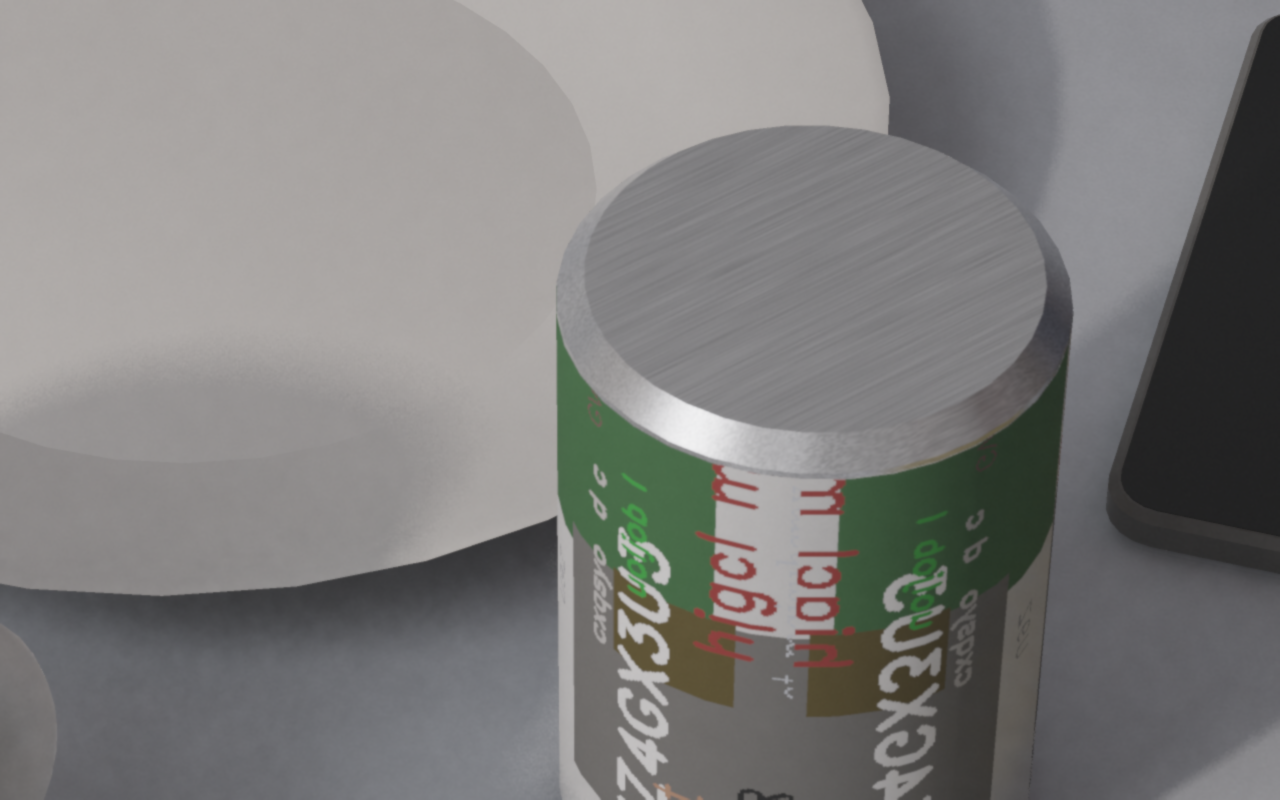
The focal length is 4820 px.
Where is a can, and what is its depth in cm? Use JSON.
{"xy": [806, 475], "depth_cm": 66.3}
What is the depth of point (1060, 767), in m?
0.767
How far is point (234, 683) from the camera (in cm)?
77.9
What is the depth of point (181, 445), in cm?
81.4
